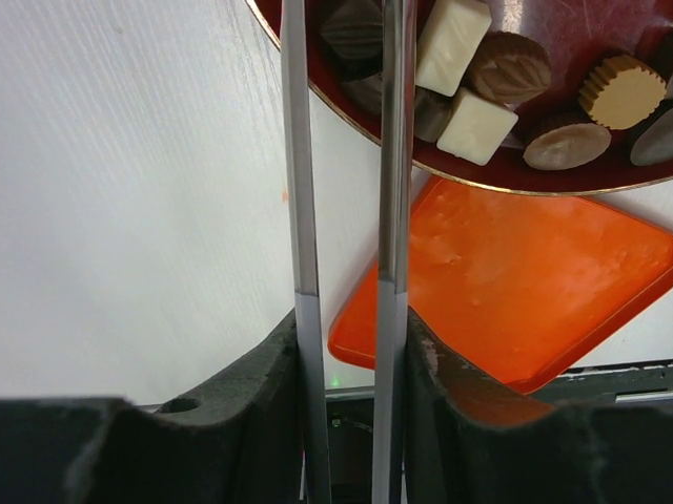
The white square at (484, 120) or the dark red plate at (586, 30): which one is nearer the fingertips?
(A) the dark red plate (B) the white square
(B) the white square
how far ahead of the gripper tips is the chocolate at (672, 131) along its axis
(A) 5 centimeters (B) 9 centimeters (C) 3 centimeters
(B) 9 centimeters
What's the sideways correction so the jaws line up with the chocolate at (672, 131)?
(A) left 14 centimeters (B) right 14 centimeters
(B) right 14 centimeters
